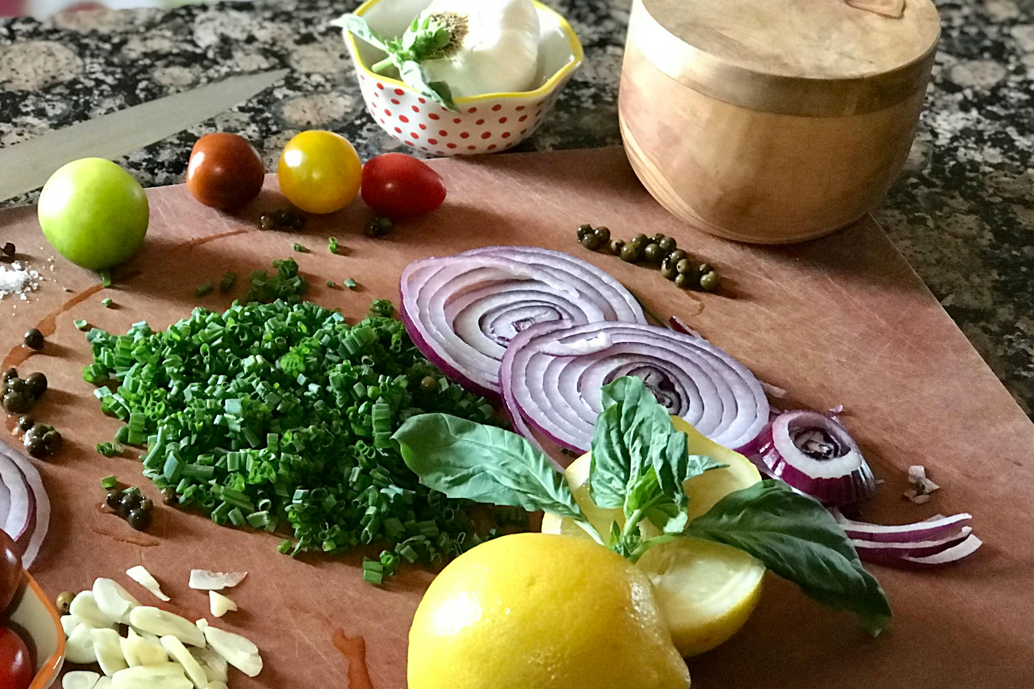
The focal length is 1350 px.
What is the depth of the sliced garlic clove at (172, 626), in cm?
36.2
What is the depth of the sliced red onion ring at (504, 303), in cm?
47.1
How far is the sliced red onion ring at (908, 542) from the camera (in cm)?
39.9
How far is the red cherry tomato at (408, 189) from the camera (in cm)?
50.8
